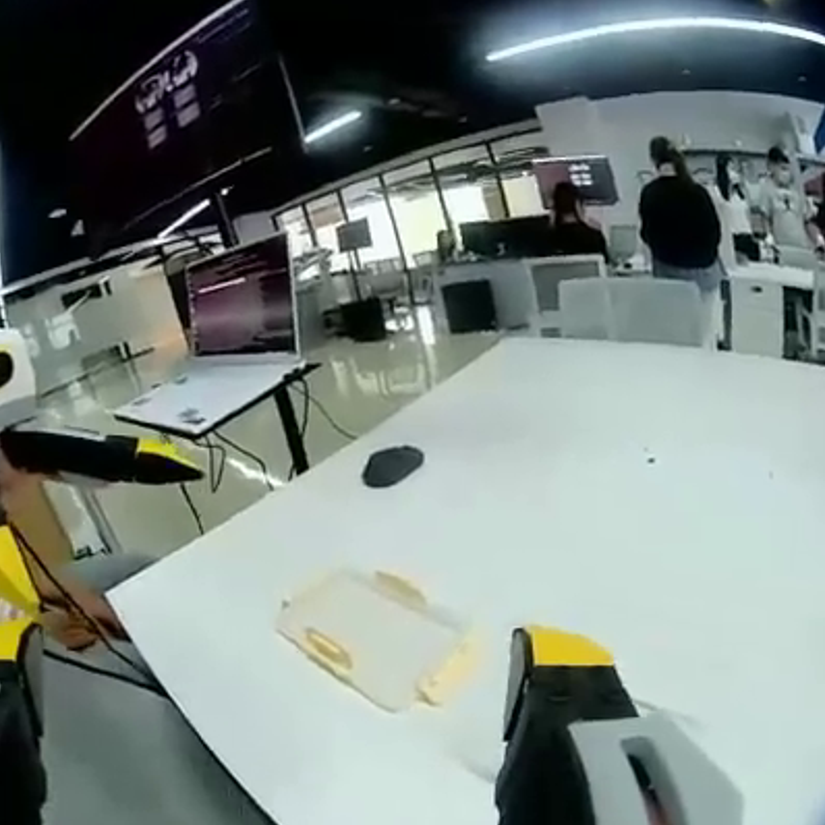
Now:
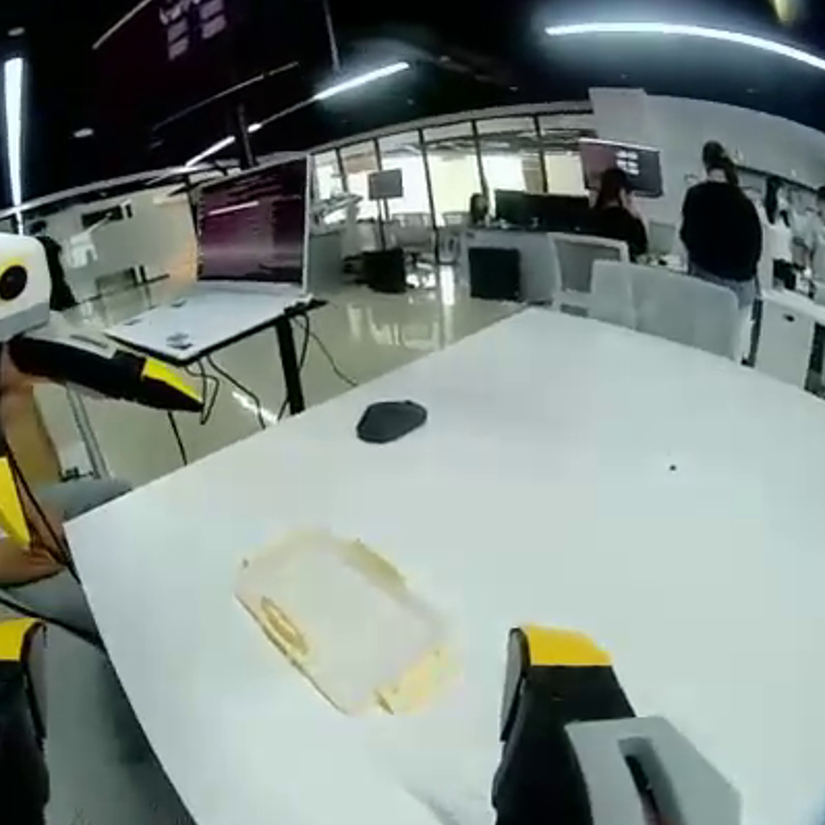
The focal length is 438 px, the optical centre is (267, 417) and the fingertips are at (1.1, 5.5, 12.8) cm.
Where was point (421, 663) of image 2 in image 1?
[451, 661]
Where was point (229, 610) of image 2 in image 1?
[273, 644]
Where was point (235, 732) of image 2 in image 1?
[298, 743]
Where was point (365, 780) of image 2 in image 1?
[419, 761]
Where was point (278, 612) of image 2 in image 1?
[322, 637]
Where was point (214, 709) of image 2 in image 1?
[276, 728]
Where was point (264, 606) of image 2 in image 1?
[308, 635]
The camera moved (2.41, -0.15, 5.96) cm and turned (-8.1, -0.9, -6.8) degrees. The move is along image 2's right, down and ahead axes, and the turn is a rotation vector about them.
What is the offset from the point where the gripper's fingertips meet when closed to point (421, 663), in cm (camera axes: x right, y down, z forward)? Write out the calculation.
In image 1: (451, 661)
Lens distortion: too large to triangulate
Depth: about 26.7 cm
Right of the camera: about 11.1 cm
Down from the camera: about 17.9 cm
From the fingertips = (right, down, depth) - fingertips = (11.1, 17.9, 26.7) - (1.1, 5.5, 12.8) = (10.0, 12.4, 13.9) cm
Between the fingers? no
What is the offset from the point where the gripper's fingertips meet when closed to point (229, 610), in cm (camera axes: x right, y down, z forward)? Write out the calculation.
In image 1: (273, 644)
Lens distortion: too large to triangulate
Depth: about 35.0 cm
Right of the camera: about -3.3 cm
Down from the camera: about 16.6 cm
From the fingertips = (right, down, depth) - fingertips = (-3.3, 16.6, 35.0) - (1.1, 5.5, 12.8) = (-4.4, 11.1, 22.2) cm
Between the fingers? no
